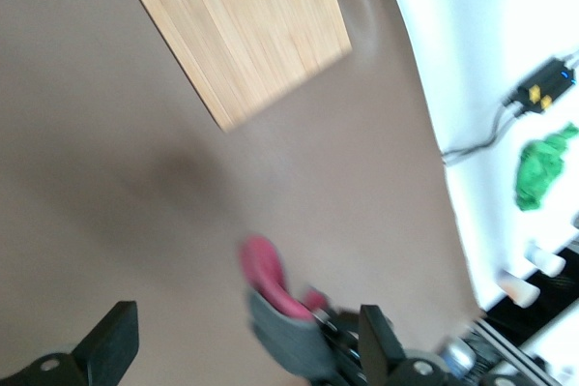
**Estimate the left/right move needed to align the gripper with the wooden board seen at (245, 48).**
It comes to 0.029 metres left.

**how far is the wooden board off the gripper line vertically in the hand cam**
Approximately 0.217 metres up.

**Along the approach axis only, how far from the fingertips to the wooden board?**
Still 0.377 metres.

